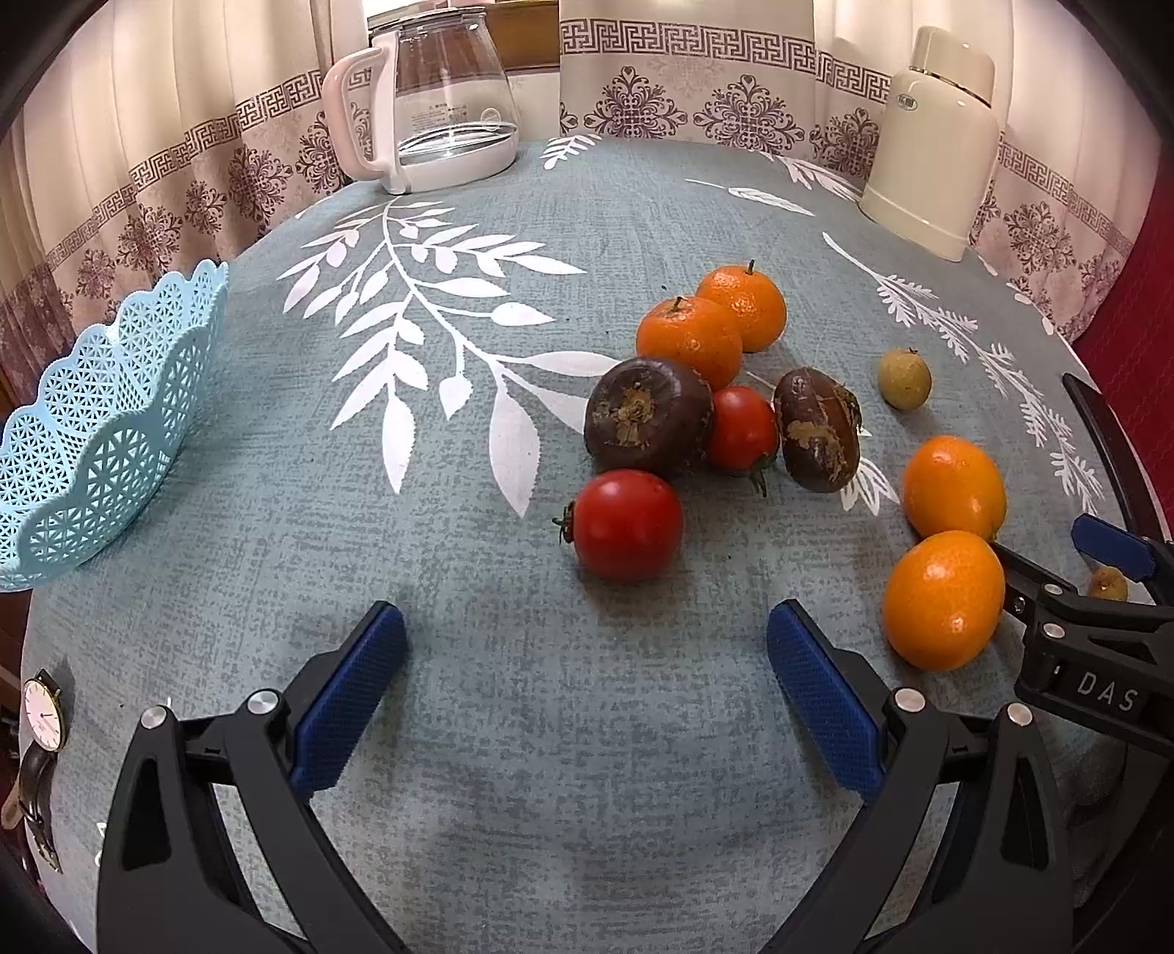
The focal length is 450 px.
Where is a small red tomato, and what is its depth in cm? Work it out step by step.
Location: (625, 521)
Opposite edges: (580, 561), (673, 490)
Span in the image = √((673 − 580)² + (561 − 490)²) = 117 px
Real span ≈ 2.9 cm
Distance = focal length × real span / span in the image = 450 × 2.9 / 117 = 11.2 cm
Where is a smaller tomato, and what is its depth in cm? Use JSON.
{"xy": [743, 442], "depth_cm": 12.8}
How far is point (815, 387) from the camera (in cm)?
12.1
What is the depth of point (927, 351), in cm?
18.9
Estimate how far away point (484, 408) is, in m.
0.161
